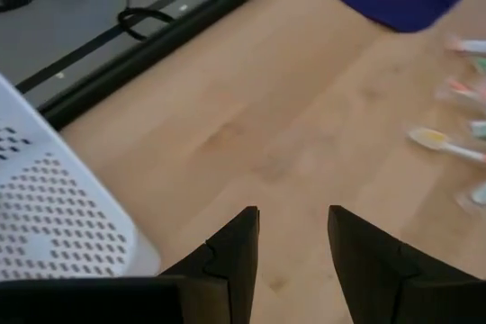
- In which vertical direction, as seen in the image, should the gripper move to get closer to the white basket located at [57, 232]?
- down
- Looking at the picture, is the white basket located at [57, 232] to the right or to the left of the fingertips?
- left
